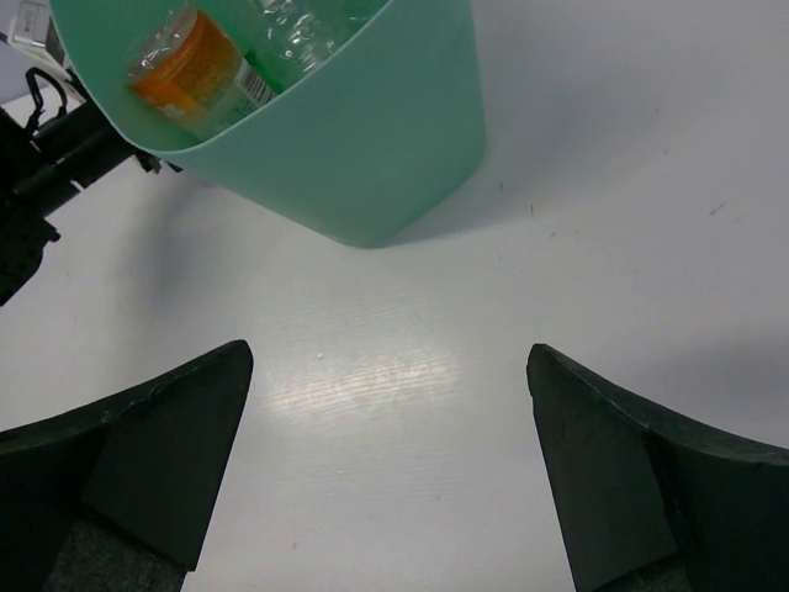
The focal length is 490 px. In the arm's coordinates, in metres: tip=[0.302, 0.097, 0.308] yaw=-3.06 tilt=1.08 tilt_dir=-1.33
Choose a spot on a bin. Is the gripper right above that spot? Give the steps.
Bin: pixel (376, 136)
Where the gripper would land: (499, 373)
Error right in the image ≈ -0.043 m
Error up in the image ≈ 0.133 m
Image right, in the arm's axes = (cos(yaw), sin(yaw)) = (cos(-3.06), sin(-3.06)) = (-0.997, -0.082)
Image up, in the arm's axes = (-sin(yaw), cos(yaw)) = (0.082, -0.997)
Move = error right × image right + error up × image up = -0.043 × (-0.997, -0.082) + 0.133 × (0.082, -0.997) = (0.054, -0.129) m
New position = tip + move = (0.302, 0.097) + (0.054, -0.129) = (0.356, -0.032) m
Length of the move = √(0.054² + (-0.129)²) = 0.140 m
Lined up (within 0.02 m)? 0.140 ≥ 0.02, so no
